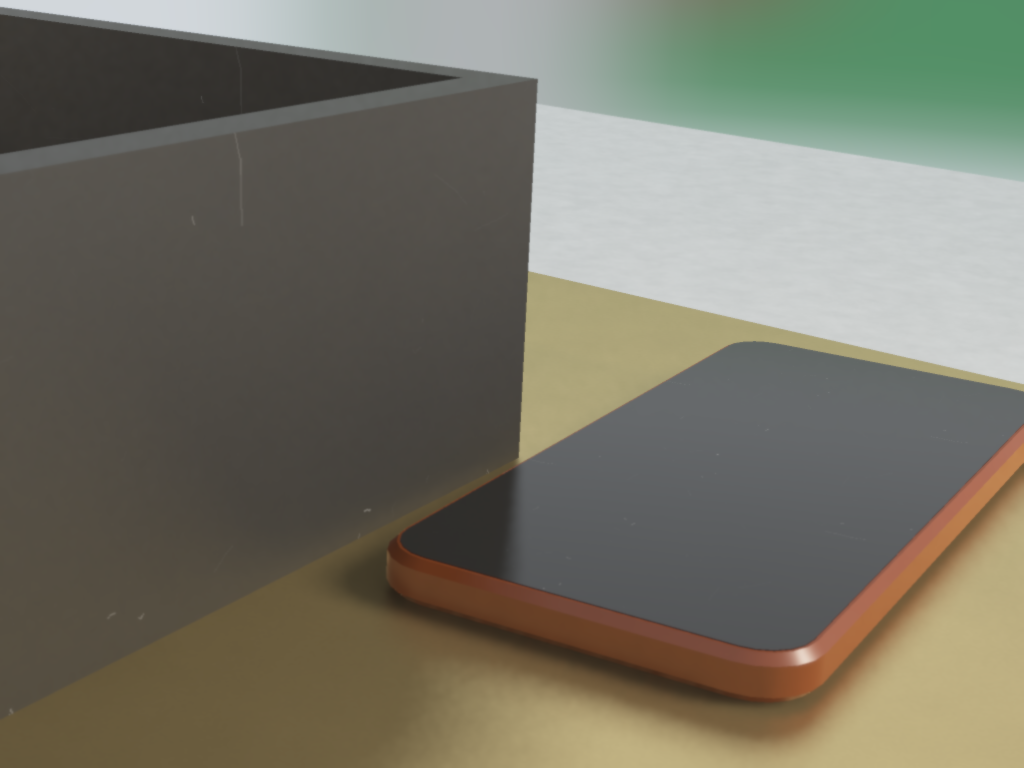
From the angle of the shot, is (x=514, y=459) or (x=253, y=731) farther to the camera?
(x=514, y=459)

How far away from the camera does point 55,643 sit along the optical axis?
0.804ft

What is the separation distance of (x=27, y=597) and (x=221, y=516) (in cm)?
4.0

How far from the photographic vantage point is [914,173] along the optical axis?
15.966ft

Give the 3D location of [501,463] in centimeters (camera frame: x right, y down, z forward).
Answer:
(-0.2, 1.6, 34.1)

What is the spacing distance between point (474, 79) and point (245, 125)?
0.07 m

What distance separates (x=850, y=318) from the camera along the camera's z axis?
11.039 ft

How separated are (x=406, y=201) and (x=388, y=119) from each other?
0.62 inches

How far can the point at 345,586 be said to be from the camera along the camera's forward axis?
28.5 cm

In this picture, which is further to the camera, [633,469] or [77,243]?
[633,469]

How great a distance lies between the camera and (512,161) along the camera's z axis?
32.2 cm

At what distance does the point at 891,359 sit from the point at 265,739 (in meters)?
0.23

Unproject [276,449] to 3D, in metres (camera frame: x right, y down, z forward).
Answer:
(-0.038, 0.010, 0.279)

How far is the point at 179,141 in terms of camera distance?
0.809 feet

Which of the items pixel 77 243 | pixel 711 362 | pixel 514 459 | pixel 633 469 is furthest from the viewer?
pixel 711 362

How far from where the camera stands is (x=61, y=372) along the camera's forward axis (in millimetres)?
235

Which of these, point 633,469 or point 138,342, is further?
point 633,469

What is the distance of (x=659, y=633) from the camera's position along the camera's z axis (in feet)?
0.84

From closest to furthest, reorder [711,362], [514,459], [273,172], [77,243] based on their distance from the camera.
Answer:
[77,243] < [273,172] < [514,459] < [711,362]

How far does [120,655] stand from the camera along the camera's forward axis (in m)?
0.26

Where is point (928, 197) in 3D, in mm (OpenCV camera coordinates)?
(1085, -486, 4547)

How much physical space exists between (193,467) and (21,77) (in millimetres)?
156

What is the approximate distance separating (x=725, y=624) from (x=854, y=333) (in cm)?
306.9
